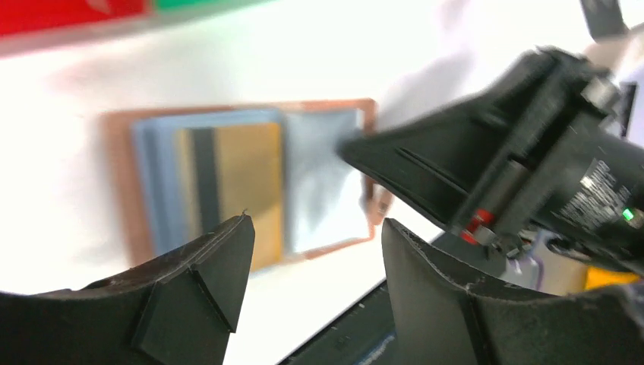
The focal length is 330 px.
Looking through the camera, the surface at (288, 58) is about 18.3 centimetres away.
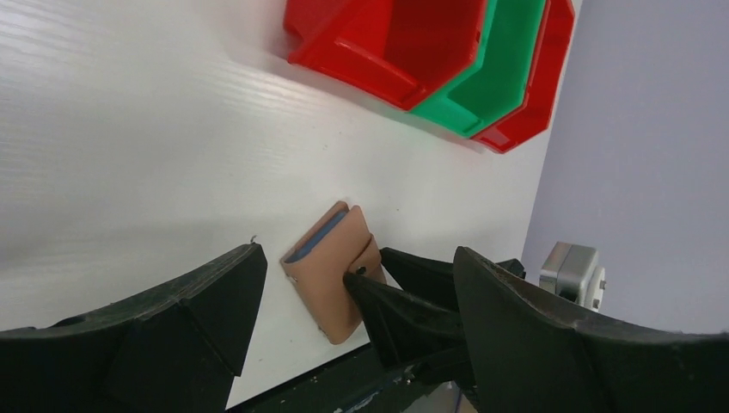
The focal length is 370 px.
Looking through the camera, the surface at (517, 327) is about 8.2 centimetres away.
